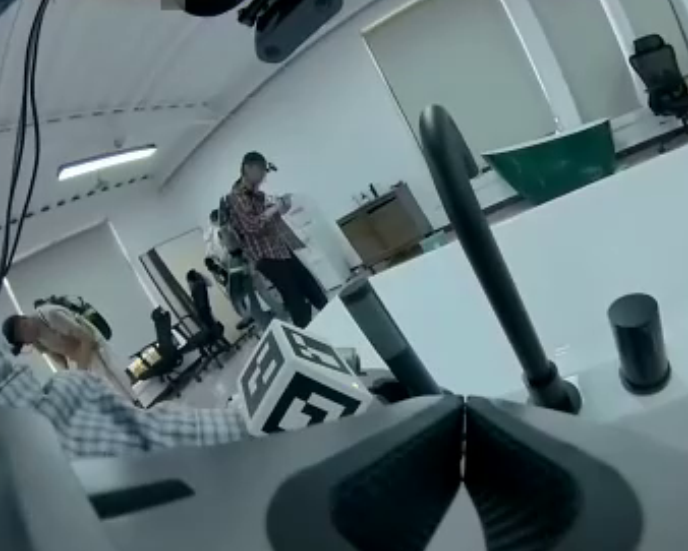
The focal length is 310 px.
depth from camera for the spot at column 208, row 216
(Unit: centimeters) Looks like 530 centimeters.
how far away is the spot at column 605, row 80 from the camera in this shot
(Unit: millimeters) It's roughly 2093 millimeters from the lens.
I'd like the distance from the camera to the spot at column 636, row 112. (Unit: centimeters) Its depth is about 198 centimeters.
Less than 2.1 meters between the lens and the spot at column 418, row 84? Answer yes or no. No.
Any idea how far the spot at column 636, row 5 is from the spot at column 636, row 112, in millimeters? It's about 1323 millimeters.
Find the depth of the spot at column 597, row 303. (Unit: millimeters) I'd say 550 millimeters.
